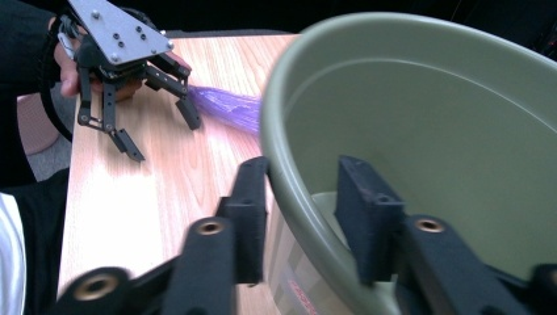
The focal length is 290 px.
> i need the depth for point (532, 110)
19.0 centimeters
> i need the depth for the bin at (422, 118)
21.8 centimeters
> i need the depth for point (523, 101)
19.2 centimeters
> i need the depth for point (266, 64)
47.1 centimeters
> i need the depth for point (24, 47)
33.9 centimeters
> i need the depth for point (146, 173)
31.4 centimeters
